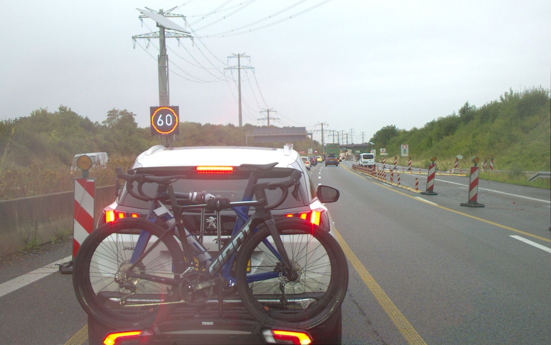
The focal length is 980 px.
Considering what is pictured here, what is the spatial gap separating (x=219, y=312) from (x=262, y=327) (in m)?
0.27

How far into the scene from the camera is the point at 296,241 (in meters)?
6.14

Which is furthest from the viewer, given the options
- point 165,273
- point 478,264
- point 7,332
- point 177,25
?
point 177,25

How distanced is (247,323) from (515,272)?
310 inches

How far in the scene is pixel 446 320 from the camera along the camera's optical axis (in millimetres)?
9094

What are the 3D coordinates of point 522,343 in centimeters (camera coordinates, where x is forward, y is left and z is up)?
(805, -204, -141)

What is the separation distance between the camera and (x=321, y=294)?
6.54 metres

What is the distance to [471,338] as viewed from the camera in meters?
8.25

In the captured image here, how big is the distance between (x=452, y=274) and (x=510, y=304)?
8.73 feet

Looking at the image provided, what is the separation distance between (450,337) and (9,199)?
1015 cm

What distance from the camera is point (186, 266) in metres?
6.49

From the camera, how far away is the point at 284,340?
19.1 feet

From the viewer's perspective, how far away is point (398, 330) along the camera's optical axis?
8.57m

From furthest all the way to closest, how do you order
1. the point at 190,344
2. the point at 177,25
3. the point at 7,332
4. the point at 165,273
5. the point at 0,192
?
the point at 177,25
the point at 0,192
the point at 7,332
the point at 165,273
the point at 190,344

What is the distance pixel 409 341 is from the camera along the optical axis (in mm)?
8049

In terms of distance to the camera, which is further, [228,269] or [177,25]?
[177,25]

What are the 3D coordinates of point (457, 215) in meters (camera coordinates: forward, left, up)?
(25.22, -4.72, -1.18)

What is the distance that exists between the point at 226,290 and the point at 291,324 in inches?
17.2

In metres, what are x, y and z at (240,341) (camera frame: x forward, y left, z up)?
(5.74, 0.20, -1.00)

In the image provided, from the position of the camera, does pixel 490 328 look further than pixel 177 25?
No

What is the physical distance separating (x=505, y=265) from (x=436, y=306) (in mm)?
4082

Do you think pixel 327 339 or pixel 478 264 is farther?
pixel 478 264

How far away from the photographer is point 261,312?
5.99m
